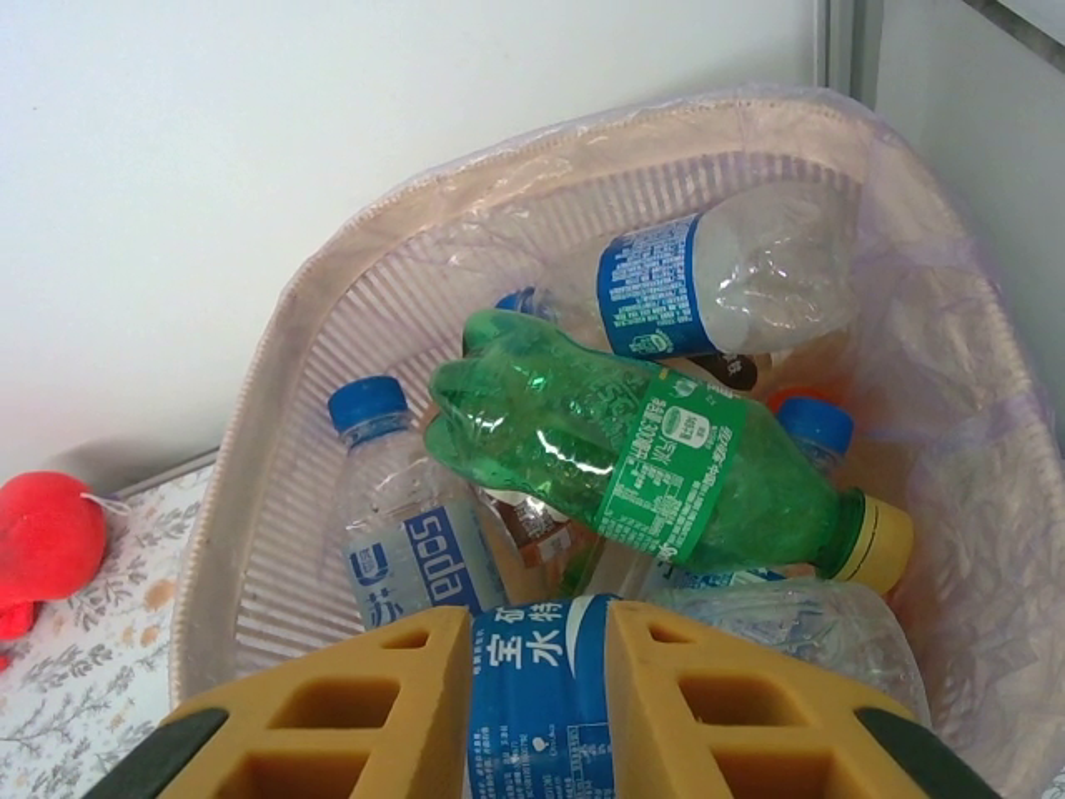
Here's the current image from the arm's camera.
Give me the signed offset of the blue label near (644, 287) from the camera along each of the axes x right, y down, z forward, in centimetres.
[4.2, -4.2, 25.1]
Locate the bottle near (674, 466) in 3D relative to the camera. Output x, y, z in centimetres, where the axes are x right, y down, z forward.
[4.2, 2.1, 19.6]
